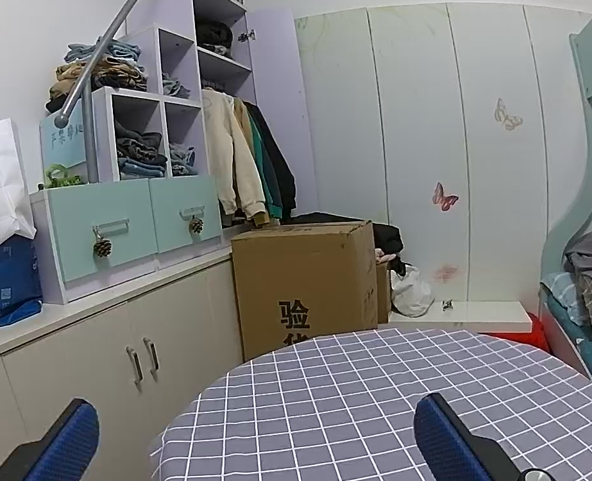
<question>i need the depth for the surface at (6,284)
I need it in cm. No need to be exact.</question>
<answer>Looking through the camera, the surface at (6,284) is about 74 cm away.</answer>
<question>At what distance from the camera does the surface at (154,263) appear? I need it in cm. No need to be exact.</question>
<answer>The distance between the lens and the surface at (154,263) is 118 cm.</answer>
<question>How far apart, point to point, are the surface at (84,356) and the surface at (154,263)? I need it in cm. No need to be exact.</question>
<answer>The vector from the surface at (84,356) to the surface at (154,263) has a length of 44 cm.</answer>
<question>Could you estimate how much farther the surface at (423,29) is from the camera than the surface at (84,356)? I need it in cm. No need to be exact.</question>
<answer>The depth gap between the surface at (84,356) and the farther surface at (423,29) is 88 cm.</answer>
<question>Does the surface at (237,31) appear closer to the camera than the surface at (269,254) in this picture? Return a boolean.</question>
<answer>False</answer>
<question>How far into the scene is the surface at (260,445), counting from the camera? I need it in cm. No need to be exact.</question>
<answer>From the lens, the surface at (260,445) is about 40 cm away.</answer>
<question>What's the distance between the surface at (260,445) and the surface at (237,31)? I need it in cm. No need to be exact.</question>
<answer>The segment joining the surface at (260,445) and the surface at (237,31) has a length of 202 cm.</answer>
